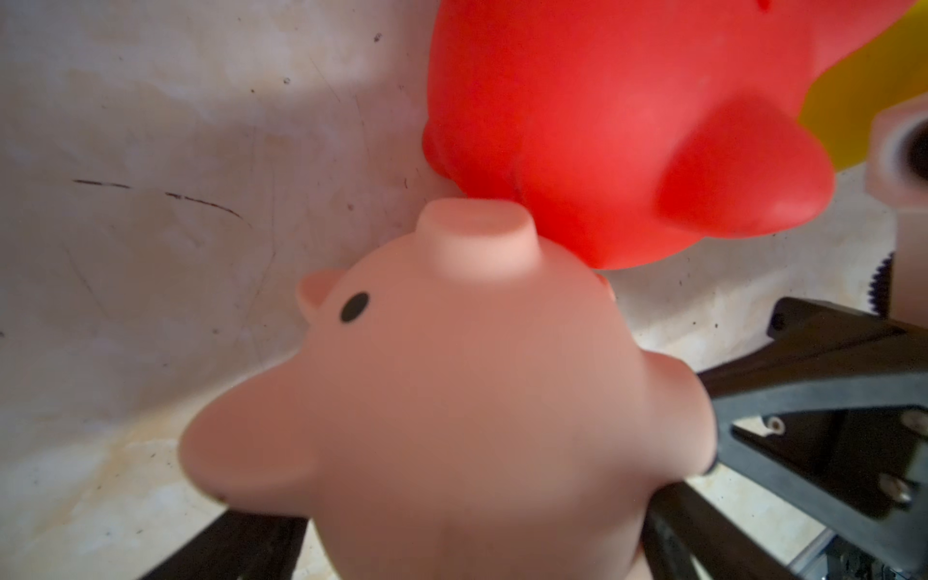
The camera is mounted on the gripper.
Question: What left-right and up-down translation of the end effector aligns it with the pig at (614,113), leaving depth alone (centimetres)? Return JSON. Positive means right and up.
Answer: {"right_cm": 3.2, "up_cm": 8.7}

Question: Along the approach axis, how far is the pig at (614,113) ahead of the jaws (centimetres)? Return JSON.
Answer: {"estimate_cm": 1.7}

